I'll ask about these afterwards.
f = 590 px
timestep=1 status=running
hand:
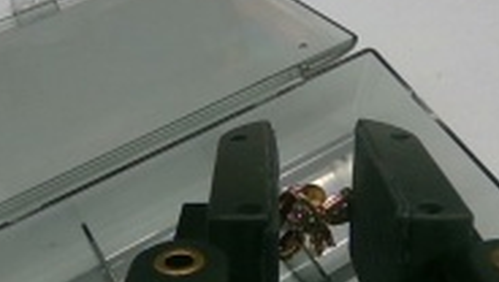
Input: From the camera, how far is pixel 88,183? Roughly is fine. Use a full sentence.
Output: The range from the camera to pixel 88,183 is 0.19 meters.
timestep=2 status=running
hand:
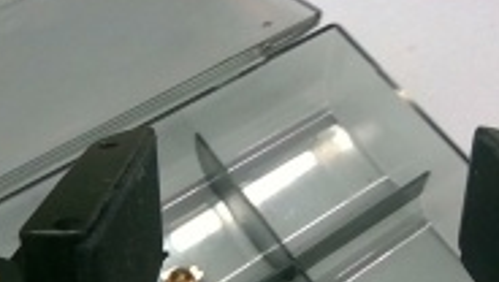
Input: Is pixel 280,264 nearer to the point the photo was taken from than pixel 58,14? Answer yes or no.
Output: Yes
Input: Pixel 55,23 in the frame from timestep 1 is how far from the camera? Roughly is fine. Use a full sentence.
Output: Pixel 55,23 in the frame from timestep 1 has a depth from the camera of 0.29 meters.
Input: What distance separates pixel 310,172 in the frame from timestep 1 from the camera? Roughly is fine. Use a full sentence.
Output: The camera's distance to pixel 310,172 in the frame from timestep 1 comes out to 0.24 meters.
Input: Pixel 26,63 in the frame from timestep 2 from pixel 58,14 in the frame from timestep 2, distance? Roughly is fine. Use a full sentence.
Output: The segment joining pixel 26,63 in the frame from timestep 2 and pixel 58,14 in the frame from timestep 2 has a length of 0.03 meters.
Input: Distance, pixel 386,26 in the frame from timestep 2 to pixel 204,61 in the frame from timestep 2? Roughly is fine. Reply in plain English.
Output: Straight-line distance, pixel 386,26 in the frame from timestep 2 to pixel 204,61 in the frame from timestep 2: 0.09 meters.
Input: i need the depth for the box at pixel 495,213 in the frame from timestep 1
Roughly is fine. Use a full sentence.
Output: The box at pixel 495,213 in the frame from timestep 1 is at a depth of 0.19 meters.
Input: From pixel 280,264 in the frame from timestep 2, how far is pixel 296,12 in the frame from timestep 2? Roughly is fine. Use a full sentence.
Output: The 3D distance between pixel 280,264 in the frame from timestep 2 and pixel 296,12 in the frame from timestep 2 comes to 0.14 meters.
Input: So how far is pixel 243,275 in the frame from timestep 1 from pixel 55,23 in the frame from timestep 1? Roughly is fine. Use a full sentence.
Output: distance from pixel 243,275 in the frame from timestep 1 to pixel 55,23 in the frame from timestep 1 is roughly 0.24 meters
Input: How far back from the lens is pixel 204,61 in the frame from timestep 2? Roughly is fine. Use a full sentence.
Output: In camera coordinates, pixel 204,61 in the frame from timestep 2 has a depth of 0.27 meters.
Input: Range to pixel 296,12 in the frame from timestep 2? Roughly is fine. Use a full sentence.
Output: Along the camera's viewing axis, pixel 296,12 in the frame from timestep 2 is 0.29 meters out.
